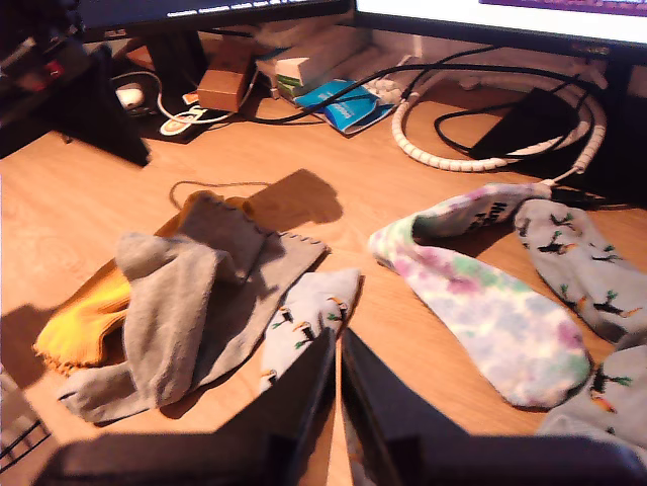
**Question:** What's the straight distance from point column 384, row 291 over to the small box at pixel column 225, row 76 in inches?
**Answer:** 16.5 inches.

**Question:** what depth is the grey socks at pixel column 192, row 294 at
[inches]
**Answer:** 13.5 inches.

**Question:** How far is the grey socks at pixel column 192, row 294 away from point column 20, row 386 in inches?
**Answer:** 7.2 inches.

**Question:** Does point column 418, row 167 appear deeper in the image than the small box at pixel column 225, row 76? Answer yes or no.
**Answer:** No.

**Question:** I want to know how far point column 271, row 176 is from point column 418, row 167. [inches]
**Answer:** 6.7 inches.

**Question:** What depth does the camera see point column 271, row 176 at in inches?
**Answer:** 21.3 inches.

